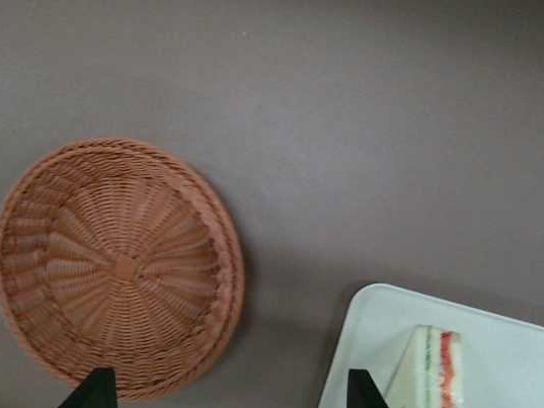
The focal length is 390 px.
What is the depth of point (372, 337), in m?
0.458
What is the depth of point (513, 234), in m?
0.428
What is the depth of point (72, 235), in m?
0.472
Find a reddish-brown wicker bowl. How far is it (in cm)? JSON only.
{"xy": [114, 278], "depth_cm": 46.8}
